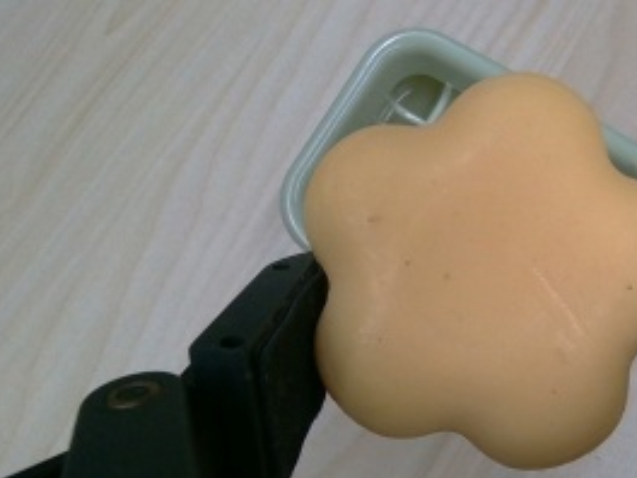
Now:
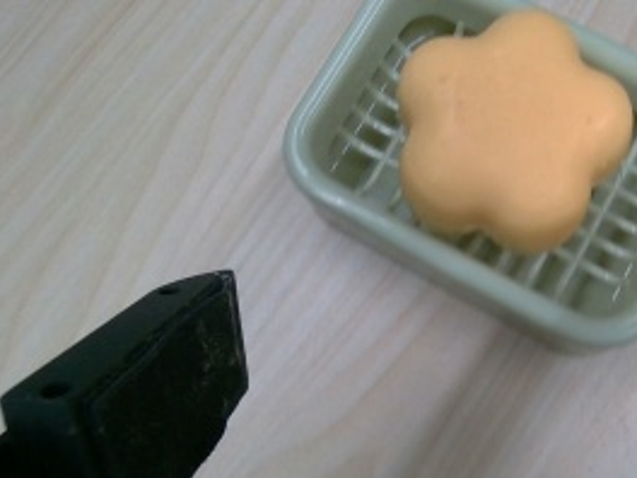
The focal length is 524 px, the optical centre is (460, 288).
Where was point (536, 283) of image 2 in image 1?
hidden
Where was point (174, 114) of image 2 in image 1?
[171, 173]
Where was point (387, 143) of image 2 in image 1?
hidden
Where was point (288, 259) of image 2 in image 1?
hidden
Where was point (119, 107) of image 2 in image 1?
[117, 166]
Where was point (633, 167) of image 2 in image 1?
hidden
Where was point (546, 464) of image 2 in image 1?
out of view
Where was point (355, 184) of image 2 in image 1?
hidden
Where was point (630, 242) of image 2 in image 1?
hidden
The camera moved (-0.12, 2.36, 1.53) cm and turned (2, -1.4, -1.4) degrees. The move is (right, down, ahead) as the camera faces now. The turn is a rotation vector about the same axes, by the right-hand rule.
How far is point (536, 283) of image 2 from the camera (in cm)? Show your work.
Same point in image 1: hidden, so can't triangulate
Estimated depth: about 17.6 cm
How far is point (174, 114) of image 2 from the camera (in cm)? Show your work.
Same point in image 1: (171, 173)
Lens distortion: small
With the camera's turn undone = (171, 173) rotated by (-2, 1.4, 1.4) degrees = (192, 187)
Disparity in y = 187 - 114 = 73 px
Pixels from centre = 187 - 288 = -101 px
Depth = (focal length * move down - pixels from centre * move ahead) / disparity = (524 * 2.36 - (-101) * 1.53) / 73 = (1236.64 - (-154.53)) / 73 = 1391.17 / 73 = 19.1 cm
